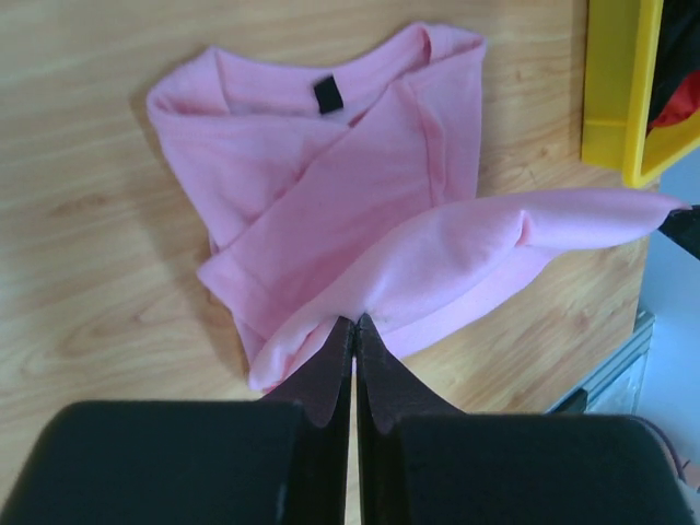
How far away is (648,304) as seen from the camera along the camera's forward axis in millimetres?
720

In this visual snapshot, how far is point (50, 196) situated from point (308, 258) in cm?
13.9

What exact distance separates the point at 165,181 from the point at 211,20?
8.4cm

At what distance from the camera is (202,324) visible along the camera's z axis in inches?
10.21

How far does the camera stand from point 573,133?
1.375 feet

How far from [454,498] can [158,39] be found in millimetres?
234

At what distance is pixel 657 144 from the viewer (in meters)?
0.436

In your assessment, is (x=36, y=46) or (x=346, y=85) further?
(x=346, y=85)

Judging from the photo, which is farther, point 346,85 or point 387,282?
point 346,85

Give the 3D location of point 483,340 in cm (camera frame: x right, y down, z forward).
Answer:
(13.2, 7.8, 44.3)

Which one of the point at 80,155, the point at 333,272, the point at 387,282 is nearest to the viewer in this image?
the point at 387,282

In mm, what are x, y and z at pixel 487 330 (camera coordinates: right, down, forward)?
(134, 67, 440)

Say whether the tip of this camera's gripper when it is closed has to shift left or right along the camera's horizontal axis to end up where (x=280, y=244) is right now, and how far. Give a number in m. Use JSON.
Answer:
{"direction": "left", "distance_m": 0.046}

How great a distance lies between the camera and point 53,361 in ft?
0.717

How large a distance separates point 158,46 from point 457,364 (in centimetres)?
36.3

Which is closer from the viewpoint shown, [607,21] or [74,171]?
[74,171]

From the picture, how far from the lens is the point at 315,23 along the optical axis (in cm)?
24.0

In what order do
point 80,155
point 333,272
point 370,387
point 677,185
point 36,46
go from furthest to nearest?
point 677,185 > point 333,272 > point 80,155 > point 36,46 > point 370,387

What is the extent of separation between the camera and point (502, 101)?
347 millimetres

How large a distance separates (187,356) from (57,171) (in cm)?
12.4

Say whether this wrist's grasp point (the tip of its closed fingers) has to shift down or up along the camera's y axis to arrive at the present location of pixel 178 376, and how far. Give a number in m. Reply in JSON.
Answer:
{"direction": "down", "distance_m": 0.048}

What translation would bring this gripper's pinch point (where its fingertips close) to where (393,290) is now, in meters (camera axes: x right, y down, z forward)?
(0.014, -0.012, 0.005)

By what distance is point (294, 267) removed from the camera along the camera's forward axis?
27.0cm

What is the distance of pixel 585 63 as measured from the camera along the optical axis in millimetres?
393

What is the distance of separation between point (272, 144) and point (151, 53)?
7.4 centimetres

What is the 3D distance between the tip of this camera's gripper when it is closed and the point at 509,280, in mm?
84

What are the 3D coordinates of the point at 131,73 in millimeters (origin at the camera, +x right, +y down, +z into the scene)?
(-106, -90, 199)
